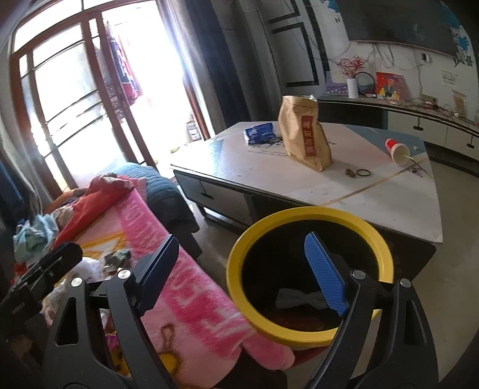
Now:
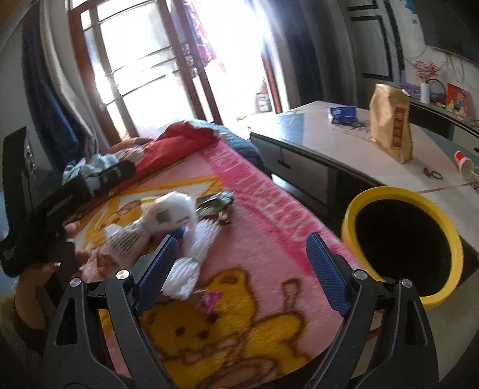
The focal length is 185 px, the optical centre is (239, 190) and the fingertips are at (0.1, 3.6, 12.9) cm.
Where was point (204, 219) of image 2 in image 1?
[109, 275]
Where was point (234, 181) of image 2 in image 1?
[134, 235]
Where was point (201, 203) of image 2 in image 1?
[107, 260]
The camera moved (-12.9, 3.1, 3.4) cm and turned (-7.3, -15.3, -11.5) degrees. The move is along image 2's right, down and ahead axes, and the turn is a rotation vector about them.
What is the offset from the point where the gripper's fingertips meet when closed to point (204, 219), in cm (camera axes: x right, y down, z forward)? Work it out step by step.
Same point in image 1: (109, 275)
Lens distortion: too large to triangulate
Depth by eye ≈ 28.8 cm
Right of the camera ≈ -5.6 cm
Down from the camera ≈ 4.7 cm
Offset = (right, down, depth) - fingertips = (-5.6, 4.7, 28.8) - (0.1, 3.6, 12.9) = (-5.7, 1.1, 15.9) cm
Between the fingers? no
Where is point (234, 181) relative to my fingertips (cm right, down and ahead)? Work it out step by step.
Same point in image 1: (134, 235)
Lens distortion: too large to triangulate
Depth by eye ≈ 37.9 cm
Right of the camera = (x - centre x) · depth / focal length = (234 - 239) · 37.9 / 185 = -1.0 cm
Down from the camera = (y - centre y) · depth / focal length = (181 - 190) · 37.9 / 185 = -1.8 cm
Offset = (right, down, depth) - fingertips = (-1.0, -1.8, 37.9) - (0.1, 3.6, 12.9) = (-1.1, -5.4, 25.0) cm
Between the fingers? no
